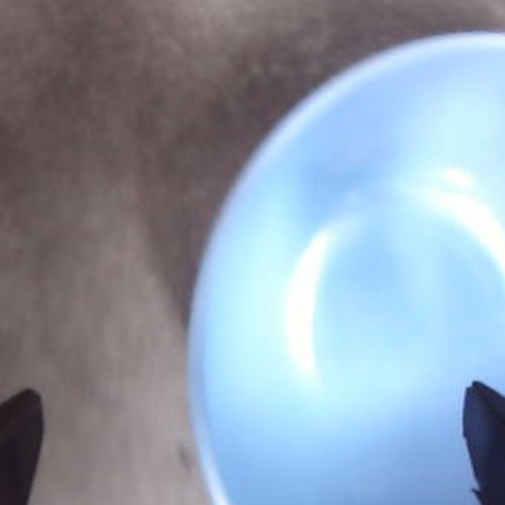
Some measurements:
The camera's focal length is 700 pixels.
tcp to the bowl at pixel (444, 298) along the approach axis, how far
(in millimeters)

About 71 mm along the axis.

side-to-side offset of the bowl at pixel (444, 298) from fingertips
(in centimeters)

Looks like 5.2 cm to the right.

